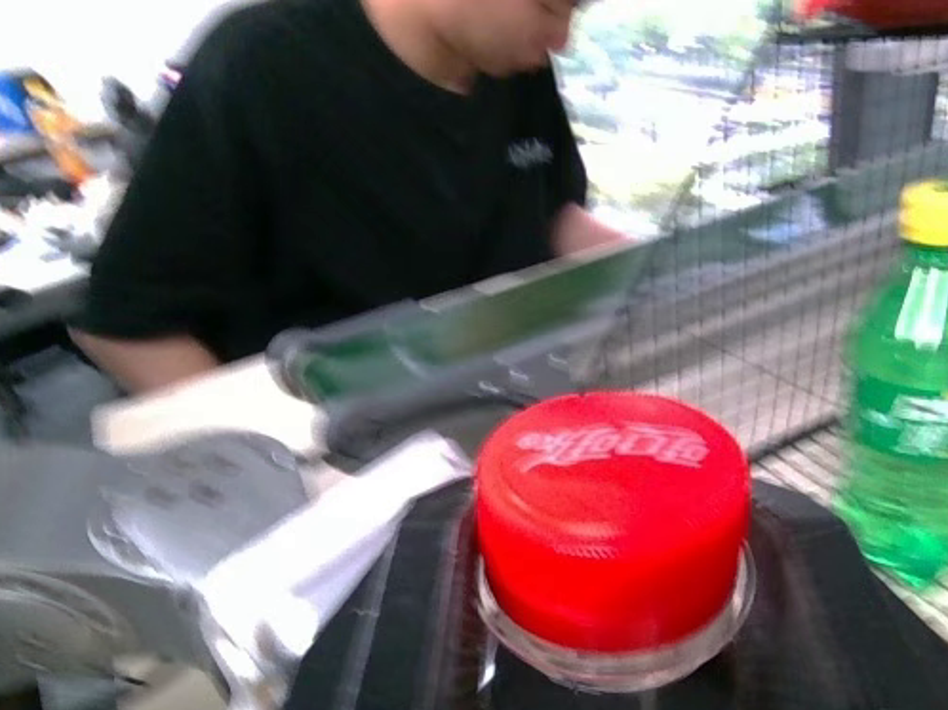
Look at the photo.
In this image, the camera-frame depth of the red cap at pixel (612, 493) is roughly 6.9 cm.
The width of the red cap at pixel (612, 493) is 2.5 cm.
